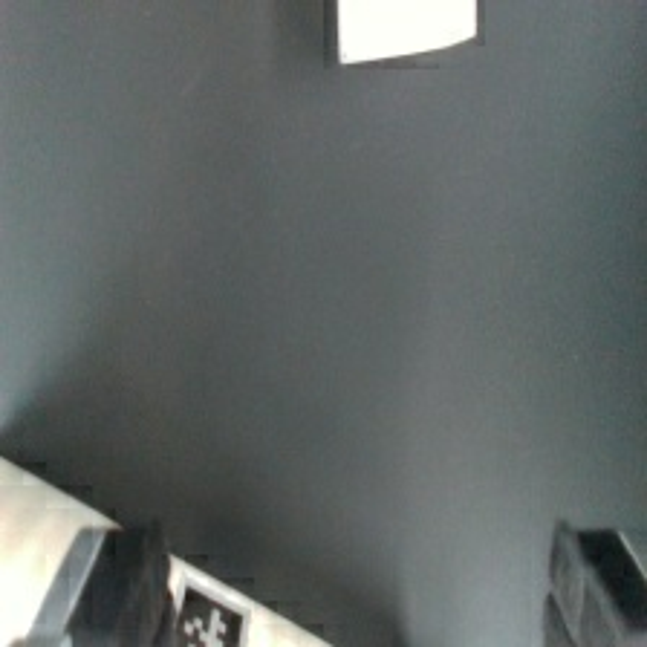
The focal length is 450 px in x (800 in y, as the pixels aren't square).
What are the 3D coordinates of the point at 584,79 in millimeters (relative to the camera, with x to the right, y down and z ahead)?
(78, -41, 139)

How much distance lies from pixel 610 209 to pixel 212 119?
0.126m

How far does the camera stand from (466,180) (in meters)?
0.143

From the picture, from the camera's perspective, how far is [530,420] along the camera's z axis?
15.5 cm

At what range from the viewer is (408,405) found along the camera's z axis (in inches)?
6.03

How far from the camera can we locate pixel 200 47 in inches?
5.30

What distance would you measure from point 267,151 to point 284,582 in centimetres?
8.4

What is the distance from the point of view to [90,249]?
0.142m

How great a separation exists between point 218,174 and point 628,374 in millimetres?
140

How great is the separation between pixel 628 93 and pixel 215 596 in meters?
0.159

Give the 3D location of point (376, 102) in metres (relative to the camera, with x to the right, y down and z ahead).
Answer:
(0.015, -0.037, 0.138)

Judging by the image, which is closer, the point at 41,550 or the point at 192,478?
the point at 41,550

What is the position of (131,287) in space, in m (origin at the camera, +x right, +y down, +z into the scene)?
(-0.062, -0.006, 0.144)

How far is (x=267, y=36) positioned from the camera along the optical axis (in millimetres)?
135

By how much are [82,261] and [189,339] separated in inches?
1.37

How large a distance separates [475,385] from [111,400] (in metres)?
0.120

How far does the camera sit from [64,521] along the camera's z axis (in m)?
0.142

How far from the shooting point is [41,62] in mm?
134

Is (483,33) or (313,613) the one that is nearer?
(483,33)

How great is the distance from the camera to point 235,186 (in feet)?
0.462

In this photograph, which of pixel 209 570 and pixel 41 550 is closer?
pixel 41 550
